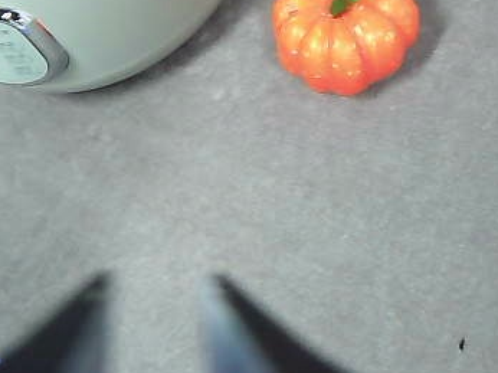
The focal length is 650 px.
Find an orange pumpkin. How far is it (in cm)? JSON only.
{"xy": [344, 12], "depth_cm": 36.2}
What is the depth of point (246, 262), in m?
0.373
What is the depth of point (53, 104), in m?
0.468
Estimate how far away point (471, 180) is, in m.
0.351
